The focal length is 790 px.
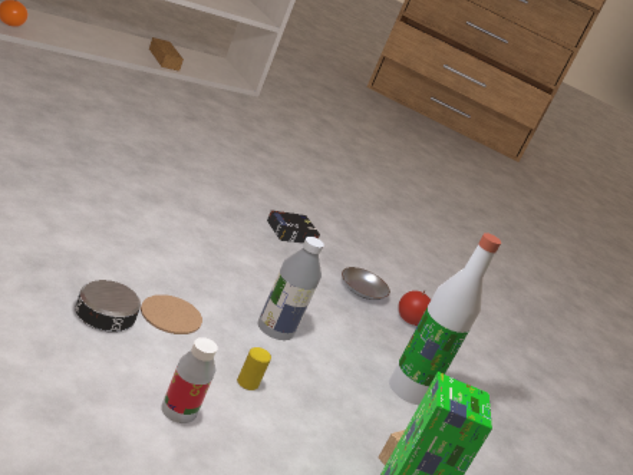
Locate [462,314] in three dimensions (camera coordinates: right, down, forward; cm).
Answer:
(22.4, 11.9, 119.3)

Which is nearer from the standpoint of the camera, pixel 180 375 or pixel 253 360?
pixel 180 375

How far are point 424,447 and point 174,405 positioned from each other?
0.323 m

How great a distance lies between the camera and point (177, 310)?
124.3 centimetres

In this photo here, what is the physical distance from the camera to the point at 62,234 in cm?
131.5

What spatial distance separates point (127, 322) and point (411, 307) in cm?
54.2

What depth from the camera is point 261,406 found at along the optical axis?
112.5 cm

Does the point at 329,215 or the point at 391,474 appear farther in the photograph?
the point at 329,215

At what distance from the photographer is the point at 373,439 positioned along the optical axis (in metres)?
1.153

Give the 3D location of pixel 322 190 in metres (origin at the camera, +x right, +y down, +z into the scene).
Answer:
(0.015, -0.114, 1.905)

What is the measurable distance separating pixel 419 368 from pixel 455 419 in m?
0.328

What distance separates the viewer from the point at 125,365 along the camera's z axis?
43.17 inches

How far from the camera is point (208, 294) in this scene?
4.339ft

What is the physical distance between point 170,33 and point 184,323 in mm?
1549

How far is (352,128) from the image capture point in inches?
95.79

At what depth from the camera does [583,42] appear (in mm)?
2685

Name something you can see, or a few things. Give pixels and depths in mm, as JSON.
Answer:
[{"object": "cylinder", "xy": [254, 368], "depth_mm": 1128}, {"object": "bottle", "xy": [292, 292], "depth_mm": 1245}]
